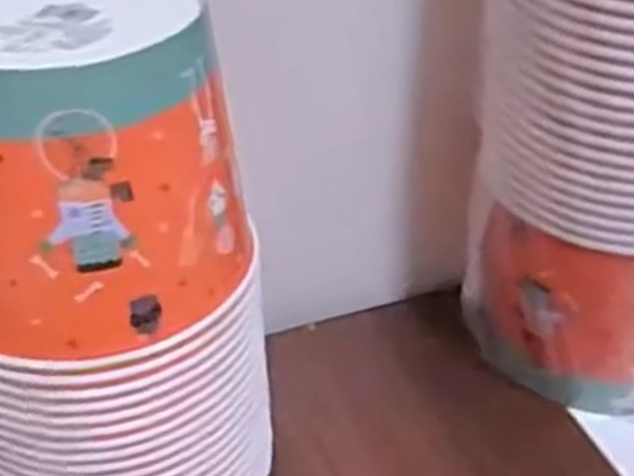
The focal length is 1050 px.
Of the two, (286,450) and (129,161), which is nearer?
(129,161)

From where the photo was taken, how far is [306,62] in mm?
896

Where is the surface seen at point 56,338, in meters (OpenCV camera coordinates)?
(-0.113, 0.043, 0.455)

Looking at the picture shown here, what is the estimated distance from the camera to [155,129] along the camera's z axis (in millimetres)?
430

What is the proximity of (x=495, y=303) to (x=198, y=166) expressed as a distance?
241 mm

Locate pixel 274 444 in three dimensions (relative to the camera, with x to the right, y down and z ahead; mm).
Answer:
(-25, 119, 607)

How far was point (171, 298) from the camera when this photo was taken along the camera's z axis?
0.464 m

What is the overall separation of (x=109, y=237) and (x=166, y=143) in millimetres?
45

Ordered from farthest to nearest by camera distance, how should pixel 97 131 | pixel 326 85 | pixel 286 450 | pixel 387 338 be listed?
1. pixel 326 85
2. pixel 387 338
3. pixel 286 450
4. pixel 97 131

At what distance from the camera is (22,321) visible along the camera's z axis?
0.452 meters

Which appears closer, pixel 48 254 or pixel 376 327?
pixel 48 254

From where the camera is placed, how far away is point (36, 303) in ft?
1.463

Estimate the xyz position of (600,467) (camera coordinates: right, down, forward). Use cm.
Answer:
(16.0, 12.9, 59.5)

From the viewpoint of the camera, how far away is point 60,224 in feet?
1.403

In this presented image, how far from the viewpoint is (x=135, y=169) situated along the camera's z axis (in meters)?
0.431

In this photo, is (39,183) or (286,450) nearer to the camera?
(39,183)

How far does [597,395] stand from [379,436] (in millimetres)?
131

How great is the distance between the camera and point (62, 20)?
45.5 cm

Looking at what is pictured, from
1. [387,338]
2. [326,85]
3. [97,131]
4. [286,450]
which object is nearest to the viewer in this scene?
[97,131]

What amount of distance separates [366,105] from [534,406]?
0.355 m

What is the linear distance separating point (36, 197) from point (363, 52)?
0.506m

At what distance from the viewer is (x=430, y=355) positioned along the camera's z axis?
26.15 inches

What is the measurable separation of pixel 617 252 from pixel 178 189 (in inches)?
9.43
